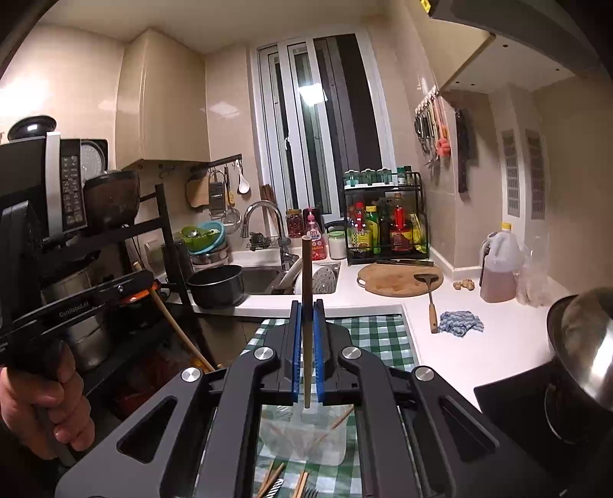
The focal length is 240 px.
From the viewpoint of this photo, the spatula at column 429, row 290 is seventy-three centimetres away.
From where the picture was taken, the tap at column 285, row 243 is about one hundred twenty centimetres away.
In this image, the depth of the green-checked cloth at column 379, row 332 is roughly sixty-six centimetres.
